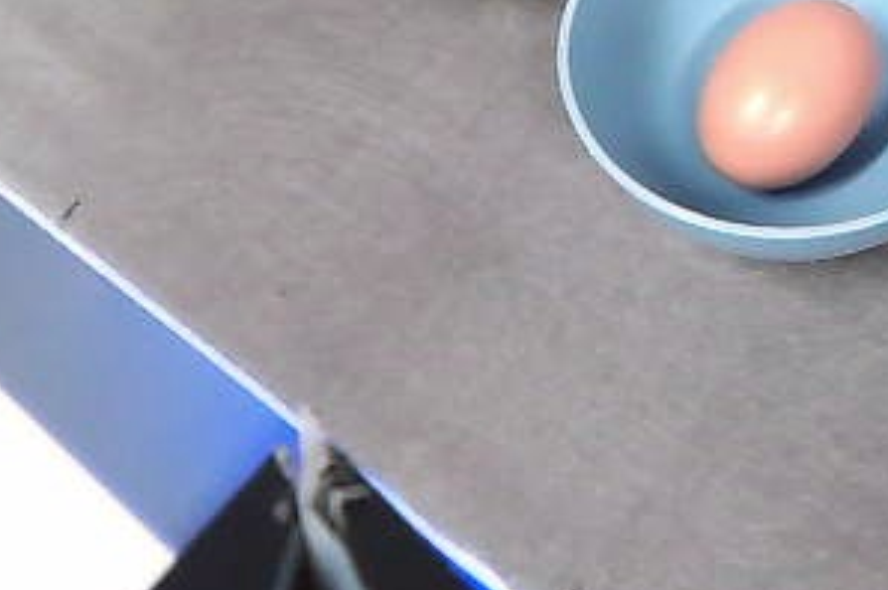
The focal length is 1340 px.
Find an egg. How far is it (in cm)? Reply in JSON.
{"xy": [785, 102], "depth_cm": 36.4}
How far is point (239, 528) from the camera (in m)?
0.110
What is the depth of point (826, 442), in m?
0.358
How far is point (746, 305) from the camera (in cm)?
38.0
